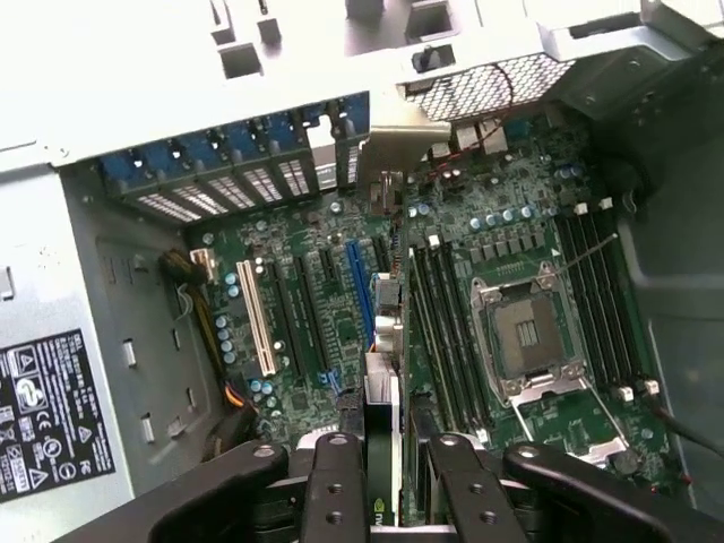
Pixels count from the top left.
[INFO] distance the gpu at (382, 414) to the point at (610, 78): 244 millimeters
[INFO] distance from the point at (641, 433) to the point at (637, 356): 61 millimeters
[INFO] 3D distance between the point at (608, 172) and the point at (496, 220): 95 millimeters
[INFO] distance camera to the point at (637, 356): 343 millimeters
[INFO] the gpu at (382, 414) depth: 140 millimeters
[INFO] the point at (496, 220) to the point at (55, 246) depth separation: 152 millimeters
